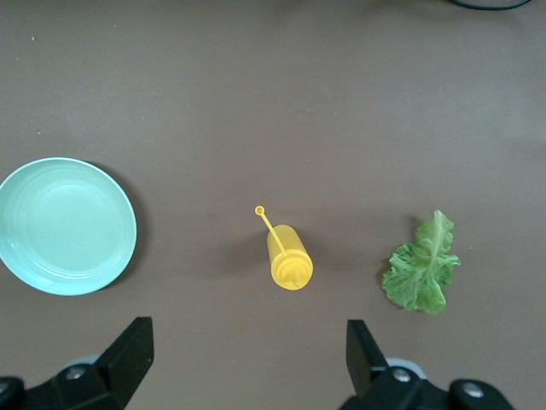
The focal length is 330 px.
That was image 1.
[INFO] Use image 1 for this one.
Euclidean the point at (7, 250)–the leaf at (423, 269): 62 centimetres
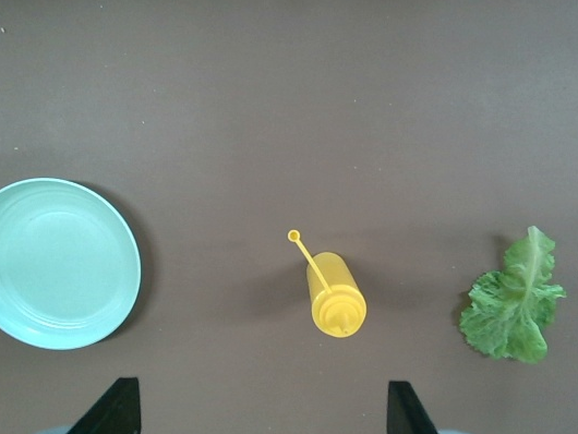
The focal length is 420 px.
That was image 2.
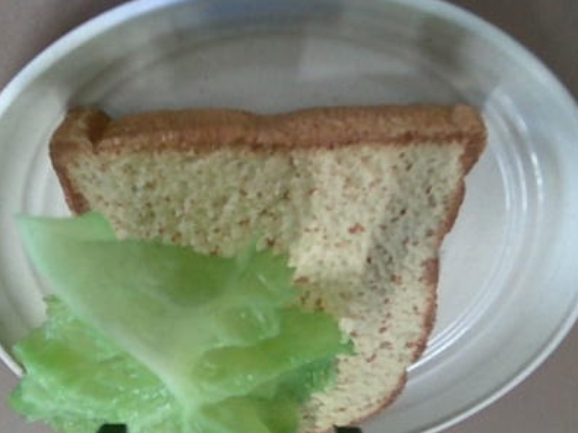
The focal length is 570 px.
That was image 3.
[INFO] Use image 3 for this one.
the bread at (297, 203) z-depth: 17 centimetres
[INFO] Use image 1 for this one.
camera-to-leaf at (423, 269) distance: 51 centimetres
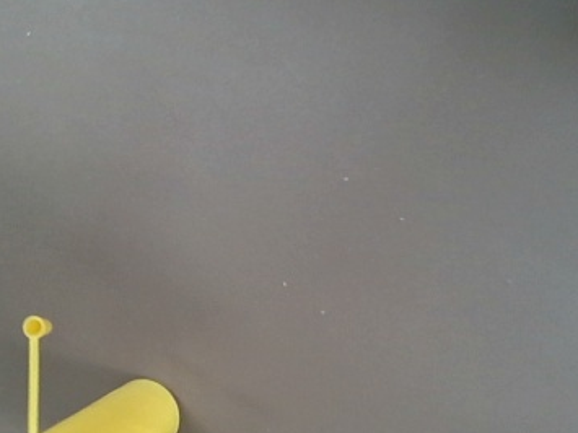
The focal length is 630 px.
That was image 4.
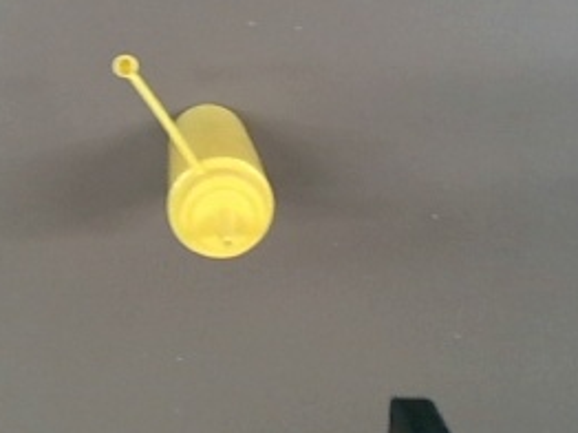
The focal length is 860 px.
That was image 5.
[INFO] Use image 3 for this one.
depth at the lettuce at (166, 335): 15 centimetres
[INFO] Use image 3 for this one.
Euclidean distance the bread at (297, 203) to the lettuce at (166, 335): 5 centimetres
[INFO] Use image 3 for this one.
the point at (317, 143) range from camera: 15 centimetres
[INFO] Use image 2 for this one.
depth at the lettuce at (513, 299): 48 centimetres
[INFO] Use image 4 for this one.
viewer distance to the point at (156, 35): 40 centimetres
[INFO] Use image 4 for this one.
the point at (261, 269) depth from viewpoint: 39 centimetres
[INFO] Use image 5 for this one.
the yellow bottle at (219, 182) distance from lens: 38 centimetres
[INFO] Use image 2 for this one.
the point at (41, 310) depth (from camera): 50 centimetres
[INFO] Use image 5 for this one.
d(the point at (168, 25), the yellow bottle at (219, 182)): 16 centimetres
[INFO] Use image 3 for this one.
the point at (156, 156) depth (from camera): 15 centimetres
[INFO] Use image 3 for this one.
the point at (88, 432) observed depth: 18 centimetres
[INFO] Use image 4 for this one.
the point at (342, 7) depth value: 39 centimetres
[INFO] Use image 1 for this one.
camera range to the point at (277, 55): 47 centimetres
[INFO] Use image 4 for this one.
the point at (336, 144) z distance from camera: 39 centimetres
